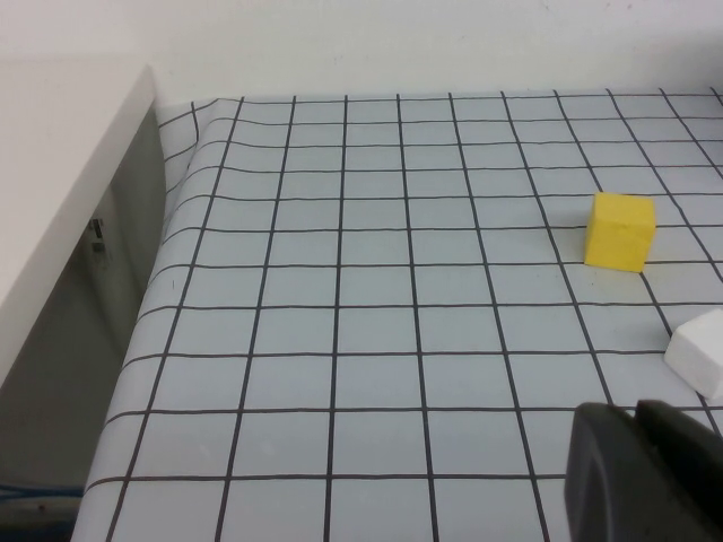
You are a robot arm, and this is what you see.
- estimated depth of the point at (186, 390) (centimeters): 39
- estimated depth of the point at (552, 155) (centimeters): 60
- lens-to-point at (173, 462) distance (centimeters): 35
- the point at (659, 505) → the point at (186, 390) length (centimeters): 33
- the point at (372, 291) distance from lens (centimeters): 46
